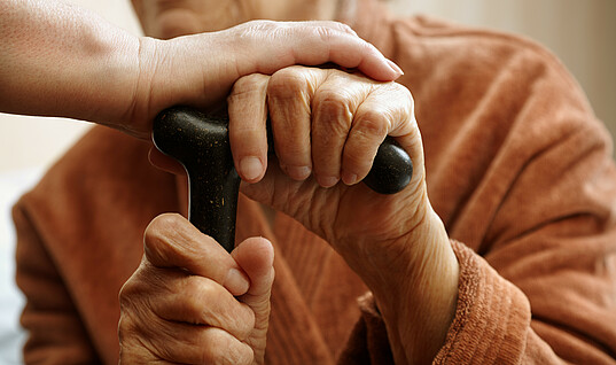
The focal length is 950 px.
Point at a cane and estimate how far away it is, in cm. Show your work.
Pixel: (224, 178)
Edge pixels: (155, 144), (410, 180)
Span in the image = √((410 − 155)² + (180 − 144)²) = 258 px
Actual span ≈ 12.0 cm
Depth = focal length × actual span ÷ span in the image = 950 × 12.0 ÷ 258 = 44.2 cm
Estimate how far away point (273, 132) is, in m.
0.446
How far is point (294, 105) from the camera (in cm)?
43.9
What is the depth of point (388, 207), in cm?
48.6
